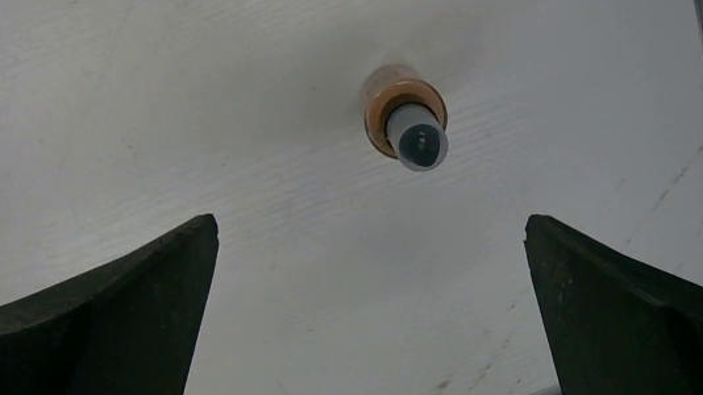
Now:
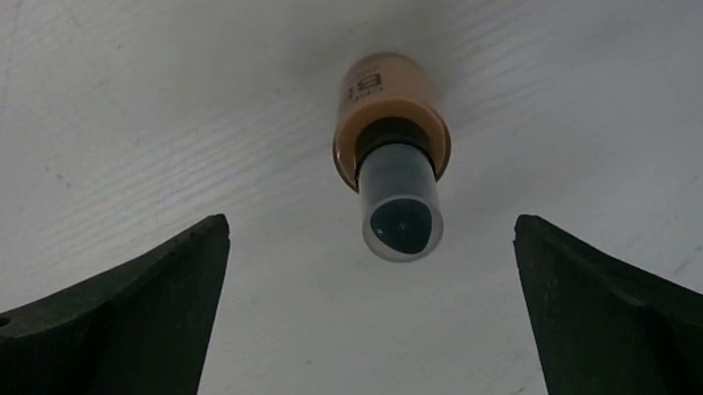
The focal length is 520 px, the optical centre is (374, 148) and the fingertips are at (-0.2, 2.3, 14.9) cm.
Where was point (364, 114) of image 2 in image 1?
[387, 92]
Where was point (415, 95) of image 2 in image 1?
[423, 81]
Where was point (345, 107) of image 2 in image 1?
[370, 93]
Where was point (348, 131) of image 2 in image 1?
[375, 105]
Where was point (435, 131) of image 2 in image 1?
[437, 105]
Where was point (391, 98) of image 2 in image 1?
[407, 80]
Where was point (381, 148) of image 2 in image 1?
[402, 106]
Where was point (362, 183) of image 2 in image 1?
[390, 129]
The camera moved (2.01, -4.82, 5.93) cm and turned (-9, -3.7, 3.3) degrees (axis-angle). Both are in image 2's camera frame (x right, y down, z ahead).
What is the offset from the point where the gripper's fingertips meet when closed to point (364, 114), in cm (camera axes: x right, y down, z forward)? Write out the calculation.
In image 1: (387, 92)
Lens distortion: small
Corrected for the turn = (387, 92) rotated by (9, 3.7, -3.3) degrees = (416, 5)
Parallax in y = 5 - 114 = -109 px
Pixels from centre = 5 - 148 = -143 px
Depth = (focal length * move down - pixels from centre * move ahead) / parallax = (520 * (-4.82) - (-143) * 5.93) / (-109) = (-2506.4 - (-847.99)) / (-109) = -1658.41 / (-109) = 15.2 cm
Right of the camera = (x - centre x) * depth / focal length = (364 - 374) * 15.2 / 520 = -0.3 cm
Down from the camera = (y - centre y) * depth / focal length = (114 - 148) * 15.2 / 520 = -1.0 cm
From the fingertips = (right, down, depth) - fingertips = (-0.3, -1.0, 15.2) - (-0.2, 2.3, 14.9) = (-0.1, -3.3, 0.3) cm
Between the fingers? no
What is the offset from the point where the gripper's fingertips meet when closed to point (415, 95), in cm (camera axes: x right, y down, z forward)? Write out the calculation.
In image 1: (423, 81)
Lens distortion: small
Corrected for the turn = (423, 81) rotated by (9, 3.7, -3.3) degrees = (453, -9)
Parallax in y = -9 - 95 = -104 px
Pixels from centre = -9 - 148 = -157 px
Depth = (focal length * move down - pixels from centre * move ahead) / parallax = (520 * (-4.82) - (-157) * 5.93) / (-104) = (-2506.4 - (-931.01)) / (-104) = -1575.39 / (-104) = 15.1 cm
Right of the camera = (x - centre x) * depth / focal length = (415 - 374) * 15.1 / 520 = 1.2 cm
Down from the camera = (y - centre y) * depth / focal length = (95 - 148) * 15.1 / 520 = -1.5 cm
From the fingertips = (right, down, depth) - fingertips = (1.2, -1.5, 15.1) - (-0.2, 2.3, 14.9) = (1.4, -3.8, 0.2) cm
Between the fingers? no
